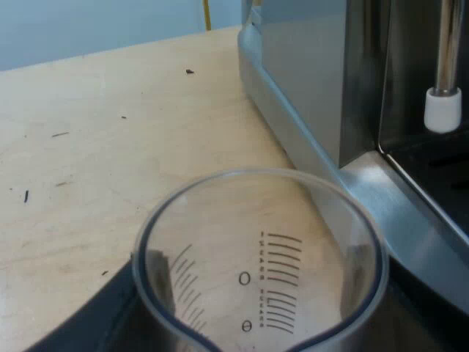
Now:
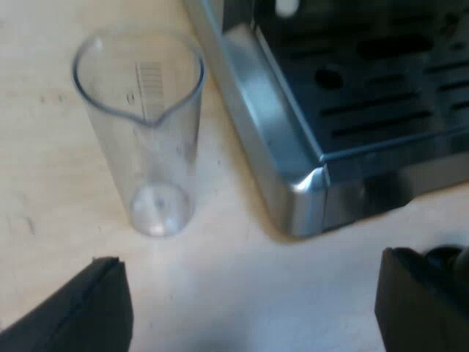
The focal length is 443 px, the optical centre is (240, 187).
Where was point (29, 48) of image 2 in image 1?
[92, 204]
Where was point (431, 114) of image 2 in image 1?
out of view
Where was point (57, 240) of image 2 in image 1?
out of view
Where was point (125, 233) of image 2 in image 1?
out of view
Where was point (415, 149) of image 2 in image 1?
out of view
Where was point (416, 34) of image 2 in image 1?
out of view
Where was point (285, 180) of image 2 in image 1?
out of view
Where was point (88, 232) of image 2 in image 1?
out of view
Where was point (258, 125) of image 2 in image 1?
hidden
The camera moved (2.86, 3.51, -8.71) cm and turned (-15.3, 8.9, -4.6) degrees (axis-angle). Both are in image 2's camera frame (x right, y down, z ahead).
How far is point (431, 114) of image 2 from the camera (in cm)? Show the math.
Same point in image 1: out of view, so can't triangulate
Depth by eye ≈ 26.0 cm
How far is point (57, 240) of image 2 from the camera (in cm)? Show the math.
Same point in image 1: out of view, so can't triangulate
Depth by eye ≈ 26.0 cm
